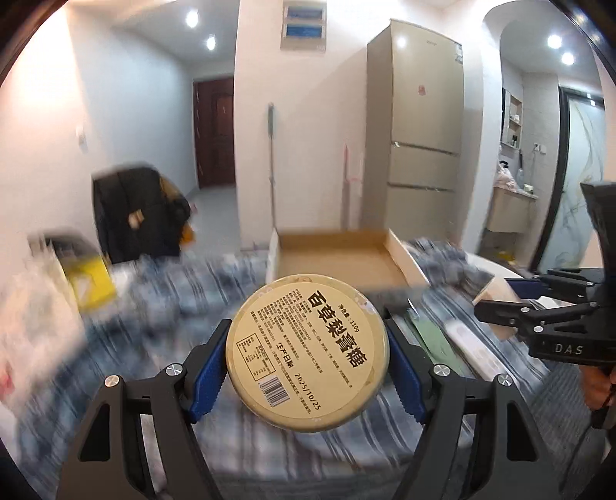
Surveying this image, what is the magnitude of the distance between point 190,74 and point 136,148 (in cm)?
222.0

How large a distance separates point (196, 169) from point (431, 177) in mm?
3994

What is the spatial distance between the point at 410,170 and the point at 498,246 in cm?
189.5

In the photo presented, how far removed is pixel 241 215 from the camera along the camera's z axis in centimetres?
173.9

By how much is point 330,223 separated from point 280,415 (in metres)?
1.810

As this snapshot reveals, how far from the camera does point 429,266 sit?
406 mm

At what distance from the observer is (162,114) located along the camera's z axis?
2.252m

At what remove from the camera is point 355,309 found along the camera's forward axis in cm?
9.1

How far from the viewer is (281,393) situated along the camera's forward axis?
74mm

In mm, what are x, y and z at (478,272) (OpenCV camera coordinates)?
(308, 23, 345)

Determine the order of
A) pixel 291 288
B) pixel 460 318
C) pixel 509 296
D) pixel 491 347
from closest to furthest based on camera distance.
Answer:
pixel 291 288, pixel 509 296, pixel 491 347, pixel 460 318

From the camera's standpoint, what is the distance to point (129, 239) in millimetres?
1130

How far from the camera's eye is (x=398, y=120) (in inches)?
42.10

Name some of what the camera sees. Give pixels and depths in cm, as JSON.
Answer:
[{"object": "round cream tin", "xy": [307, 356], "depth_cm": 8.2}, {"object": "fridge", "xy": [419, 134], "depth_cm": 110.9}, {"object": "green pouch", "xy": [427, 334], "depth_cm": 25.2}]

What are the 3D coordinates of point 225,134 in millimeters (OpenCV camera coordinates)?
(-1454, -2203, 3560)

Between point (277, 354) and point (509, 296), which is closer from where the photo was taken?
point (277, 354)

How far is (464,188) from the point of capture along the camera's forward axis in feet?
4.759

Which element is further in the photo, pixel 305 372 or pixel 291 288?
pixel 291 288
